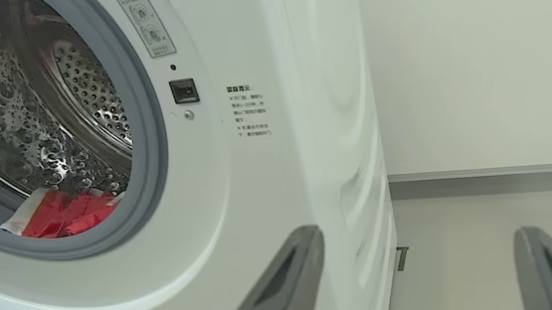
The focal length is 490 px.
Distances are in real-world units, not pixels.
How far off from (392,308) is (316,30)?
492mm

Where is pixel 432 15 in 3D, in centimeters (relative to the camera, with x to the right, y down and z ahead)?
(29.2, -26.5, 92.9)

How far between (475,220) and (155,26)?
79.0cm

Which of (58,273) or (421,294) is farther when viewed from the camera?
(421,294)

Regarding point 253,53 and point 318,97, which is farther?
point 318,97

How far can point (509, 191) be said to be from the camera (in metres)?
1.081

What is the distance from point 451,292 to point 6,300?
24.95 inches

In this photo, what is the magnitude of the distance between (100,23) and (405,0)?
631 mm

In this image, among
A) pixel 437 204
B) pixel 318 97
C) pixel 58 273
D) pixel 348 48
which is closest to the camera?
pixel 318 97

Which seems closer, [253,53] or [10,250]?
[253,53]

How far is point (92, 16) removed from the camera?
0.462 meters

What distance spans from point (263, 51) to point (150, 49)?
102 mm

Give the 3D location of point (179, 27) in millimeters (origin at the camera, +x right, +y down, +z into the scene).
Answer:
(-72, -100, 444)

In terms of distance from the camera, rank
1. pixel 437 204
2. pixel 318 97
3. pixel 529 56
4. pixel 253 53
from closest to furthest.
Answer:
pixel 253 53 < pixel 318 97 < pixel 529 56 < pixel 437 204

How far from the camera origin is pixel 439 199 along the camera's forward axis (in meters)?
1.117

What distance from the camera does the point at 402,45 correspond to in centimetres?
96.6

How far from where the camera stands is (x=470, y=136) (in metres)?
1.000

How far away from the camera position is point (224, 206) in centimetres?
48.4

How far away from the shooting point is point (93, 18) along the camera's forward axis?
1.516 ft

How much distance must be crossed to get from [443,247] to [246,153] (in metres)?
0.618

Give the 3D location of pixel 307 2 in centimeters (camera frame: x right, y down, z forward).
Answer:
(3.5, -15.0, 52.3)

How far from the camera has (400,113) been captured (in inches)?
40.24

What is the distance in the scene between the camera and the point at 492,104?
96.1 cm
